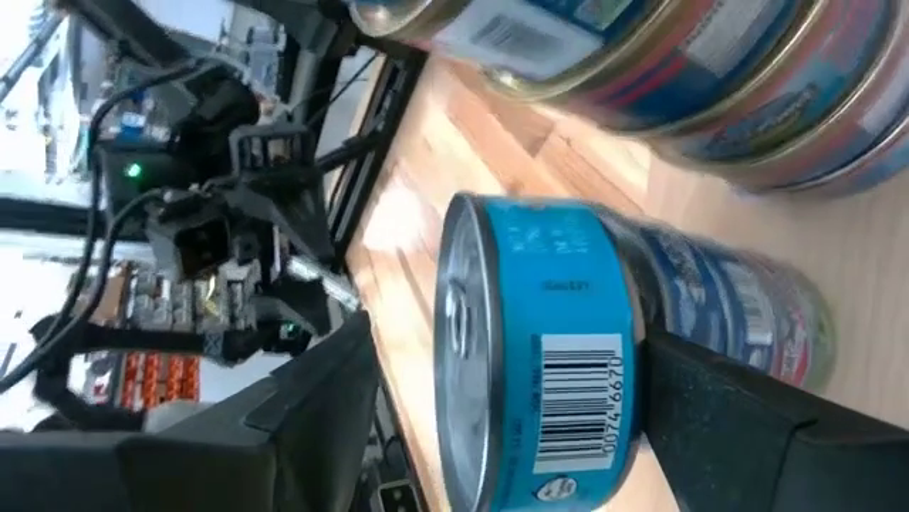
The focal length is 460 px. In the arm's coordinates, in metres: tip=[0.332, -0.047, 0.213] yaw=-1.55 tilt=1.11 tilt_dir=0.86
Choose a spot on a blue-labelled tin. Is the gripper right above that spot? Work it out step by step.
Blue-labelled tin: pixel (537, 315)
Where the gripper would land: (505, 337)
Gap right in the image ≈ 0.017 m
Gap up in the image ≈ 0.003 m
Image right, in the arm's axes = (cos(yaw), sin(yaw)) = (cos(-1.55), sin(-1.55)) = (0.021, -1.000)
Image up, in the arm's axes = (-sin(yaw), cos(yaw)) = (1.000, 0.021)
Move = gap right × image right + gap up × image up = 0.017 × (0.021, -1.000) + 0.003 × (1.000, 0.021) = (0.003, -0.017) m
Goal = tip + move = (0.332, -0.047) + (0.003, -0.017) = (0.335, -0.064) m
Length of the move = √(0.003² + (-0.017)²) = 0.017 m
Lined up (within 0.02 m)? 0.017 < 0.02, so yes
